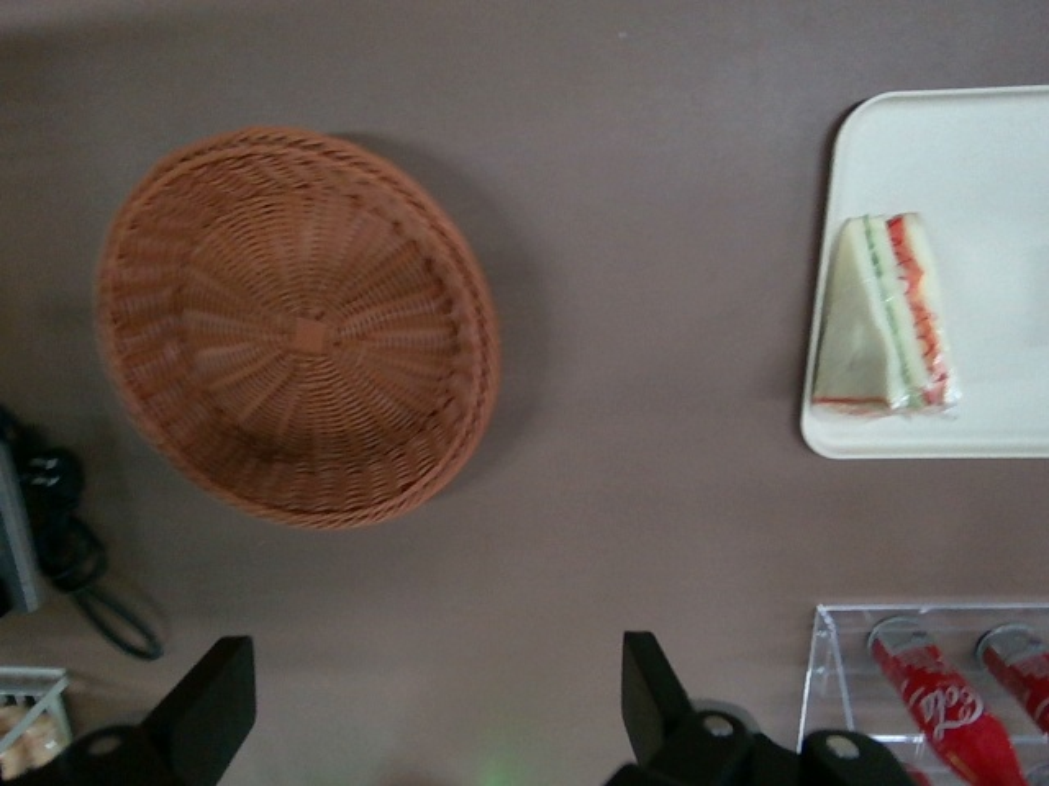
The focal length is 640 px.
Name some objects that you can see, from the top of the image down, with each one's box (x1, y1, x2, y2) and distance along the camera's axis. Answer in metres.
1. white tray: [802, 87, 1049, 458], 0.434 m
2. brown wicker basket: [97, 128, 498, 529], 0.487 m
3. wrapped sandwich: [813, 213, 959, 414], 0.407 m
4. clear plastic tray: [798, 604, 1049, 786], 0.593 m
5. red Coca-Cola bottle: [869, 617, 1026, 786], 0.464 m

